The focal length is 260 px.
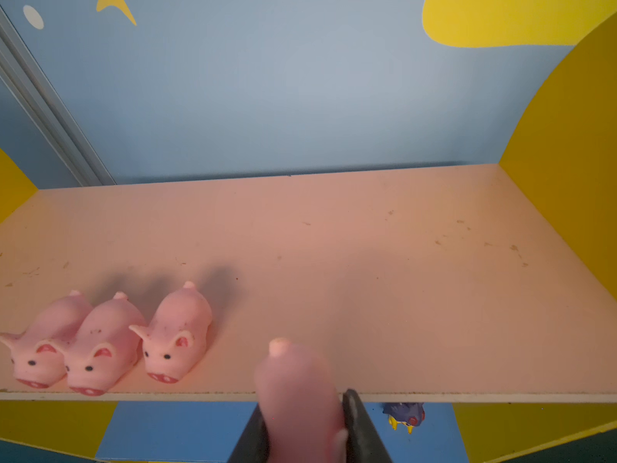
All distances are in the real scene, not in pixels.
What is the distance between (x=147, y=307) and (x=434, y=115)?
34.2 centimetres

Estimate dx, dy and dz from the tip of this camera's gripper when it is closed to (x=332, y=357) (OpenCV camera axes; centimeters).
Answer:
(1.4, 0.9, 4.9)

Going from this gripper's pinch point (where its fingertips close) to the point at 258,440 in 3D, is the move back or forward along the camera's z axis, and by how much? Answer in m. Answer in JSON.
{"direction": "back", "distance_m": 0.025}

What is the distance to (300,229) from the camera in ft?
0.696

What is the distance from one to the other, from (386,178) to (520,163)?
111 mm

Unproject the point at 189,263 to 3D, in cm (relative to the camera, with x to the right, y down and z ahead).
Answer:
(-9.1, 2.3, 19.5)

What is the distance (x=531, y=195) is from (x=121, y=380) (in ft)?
1.029

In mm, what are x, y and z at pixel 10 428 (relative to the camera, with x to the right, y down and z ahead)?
(-302, 185, 245)

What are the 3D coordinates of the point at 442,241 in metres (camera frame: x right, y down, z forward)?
(0.100, 0.008, 0.194)

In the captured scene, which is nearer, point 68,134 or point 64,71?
point 64,71

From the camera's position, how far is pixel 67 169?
1.347 ft

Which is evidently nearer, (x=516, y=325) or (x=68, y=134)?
(x=516, y=325)

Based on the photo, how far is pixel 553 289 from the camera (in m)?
0.161

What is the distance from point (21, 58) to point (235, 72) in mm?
267

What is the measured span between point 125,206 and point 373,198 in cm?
23.5

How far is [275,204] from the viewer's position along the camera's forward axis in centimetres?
23.6

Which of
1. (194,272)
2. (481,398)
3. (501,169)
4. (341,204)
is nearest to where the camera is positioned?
(481,398)

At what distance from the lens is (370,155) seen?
1.179ft

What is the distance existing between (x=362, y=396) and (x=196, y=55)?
0.363 m

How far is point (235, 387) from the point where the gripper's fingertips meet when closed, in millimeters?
60

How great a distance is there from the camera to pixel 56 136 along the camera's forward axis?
384 mm

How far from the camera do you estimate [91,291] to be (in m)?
0.184

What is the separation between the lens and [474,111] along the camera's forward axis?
1.004ft

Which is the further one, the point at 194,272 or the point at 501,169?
the point at 501,169

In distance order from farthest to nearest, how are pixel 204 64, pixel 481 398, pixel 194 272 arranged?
pixel 204 64, pixel 194 272, pixel 481 398

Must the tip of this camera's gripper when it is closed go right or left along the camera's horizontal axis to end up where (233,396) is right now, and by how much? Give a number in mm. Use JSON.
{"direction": "left", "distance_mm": 39}

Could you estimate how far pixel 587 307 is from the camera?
0.151 meters
